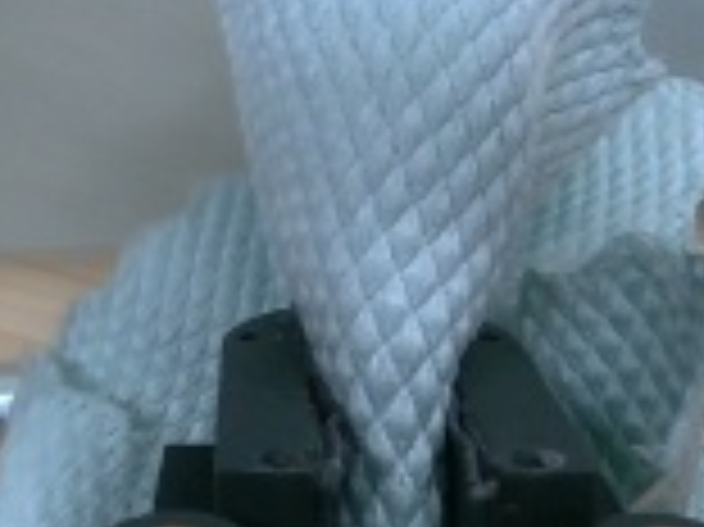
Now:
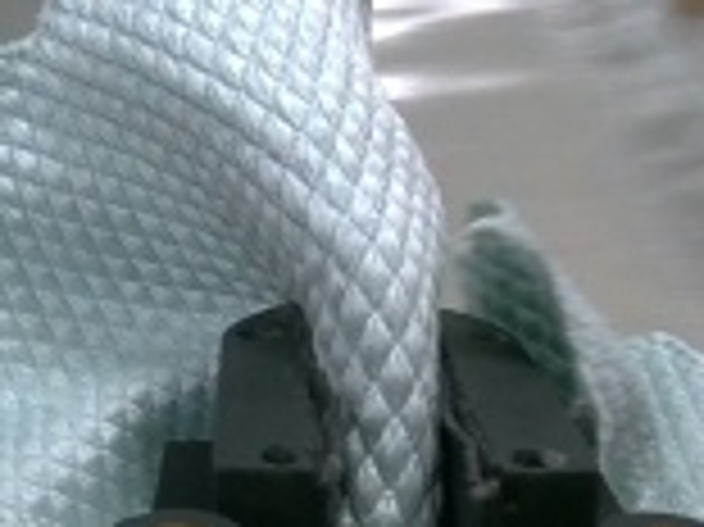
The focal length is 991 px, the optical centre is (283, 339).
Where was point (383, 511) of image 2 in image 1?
moved
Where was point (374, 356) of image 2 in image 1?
moved
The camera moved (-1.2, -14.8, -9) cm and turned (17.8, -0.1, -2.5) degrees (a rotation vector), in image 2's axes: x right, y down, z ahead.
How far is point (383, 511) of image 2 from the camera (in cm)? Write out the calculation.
In image 1: it moved, so can't triangulate
Depth by eye ~ 8.3 cm
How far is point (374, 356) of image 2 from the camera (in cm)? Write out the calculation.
In image 1: it moved, so can't triangulate
Depth by eye ~ 8.7 cm
